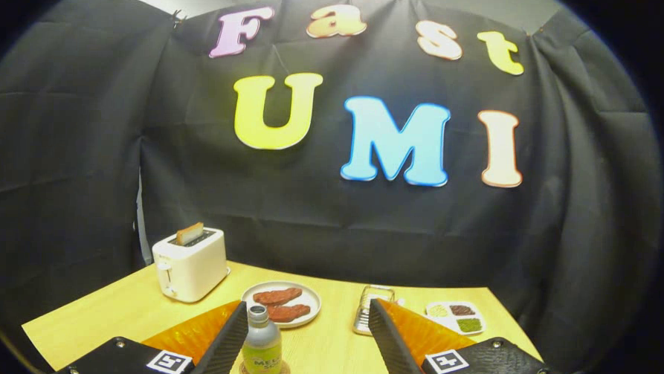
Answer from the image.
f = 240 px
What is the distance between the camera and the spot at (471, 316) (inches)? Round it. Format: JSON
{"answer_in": 18}
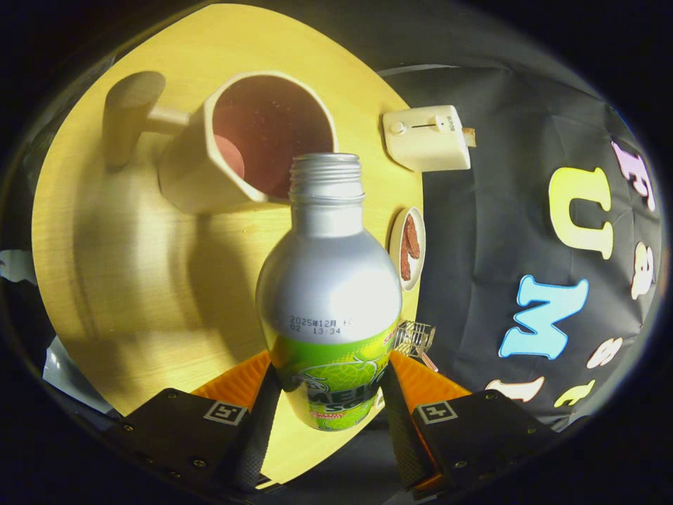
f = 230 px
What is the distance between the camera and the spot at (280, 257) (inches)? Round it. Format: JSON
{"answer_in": 3}
